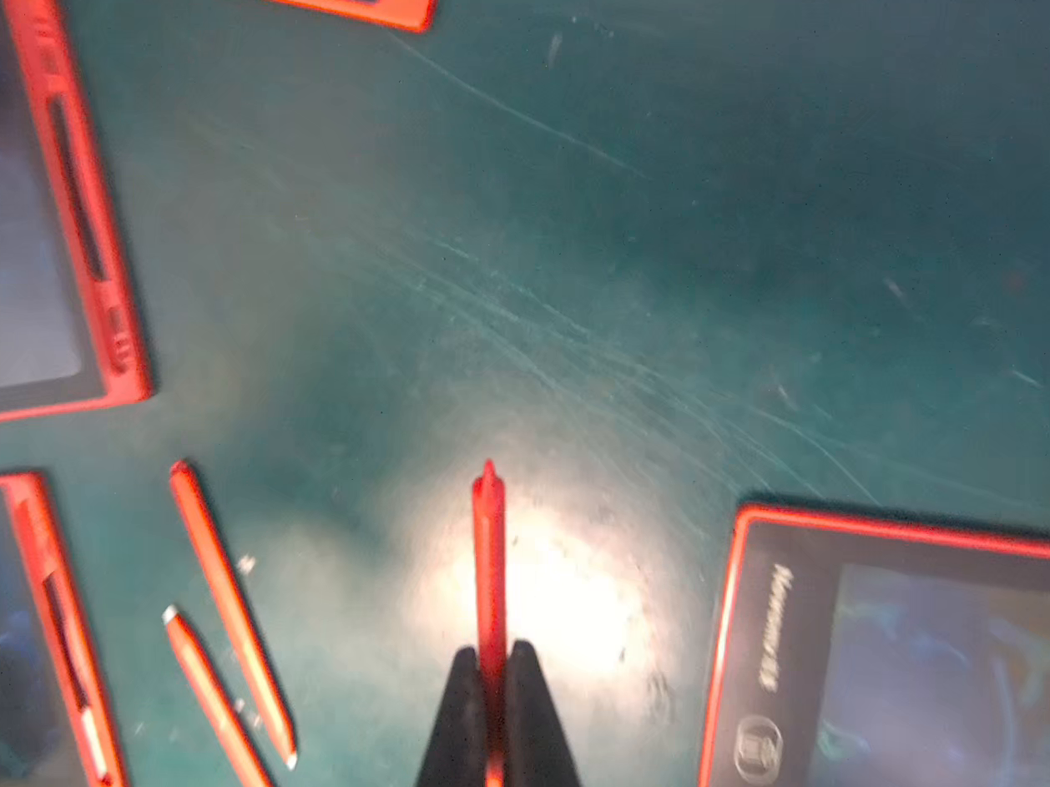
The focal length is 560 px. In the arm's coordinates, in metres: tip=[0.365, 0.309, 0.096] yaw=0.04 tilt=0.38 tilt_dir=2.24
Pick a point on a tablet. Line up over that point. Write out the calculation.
Tablet: pixel (980, 720)
Spot straight below the gripper: (547, 494)
Error right in the image ≈ 0.123 m
Error up in the image ≈ -0.052 m
Image right, in the arm's axes = (cos(yaw), sin(yaw)) = (cos(0.04), sin(0.04)) = (0.999, 0.040)
Image up, in the arm's axes = (-sin(yaw), cos(yaw)) = (-0.040, 0.999)
Move = error right × image right + error up × image up = 0.123 × (0.999, 0.040) + (-0.052) × (-0.040, 0.999) = (0.125, -0.047) m
Target = tip + move = (0.365, 0.309) + (0.125, -0.047) = (0.490, 0.262) m
Length of the move = √(0.125² + (-0.047)²) = 0.134 m
Lined up before moving (within 0.02 m)? 0.134 ≥ 0.02, so no
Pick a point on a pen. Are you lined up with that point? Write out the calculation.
Pen: pixel (487, 557)
Spot straight below the gripper: (547, 494)
Error right in the image ≈ 0.002 m
Error up in the image ≈ 0.026 m, ignoring height (the point only appears below the landing spot because of the viewpoint)
Image right, in the arm's axes = (cos(yaw), sin(yaw)) = (cos(0.04), sin(0.04)) = (0.999, 0.040)
Image up, in the arm's axes = (-sin(yaw), cos(yaw)) = (-0.040, 0.999)
Move = error right × image right + error up × image up = 0.002 × (0.999, 0.040) + 0.026 × (-0.040, 0.999) = (0.001, 0.026) m
Target = tip + move = (0.365, 0.309) + (0.001, 0.026) = (0.366, 0.335) m
Length of the move = √(0.001² + 0.026²) = 0.026 m
Lined up (within 0.02 m)? 0.026 ≥ 0.02, so no
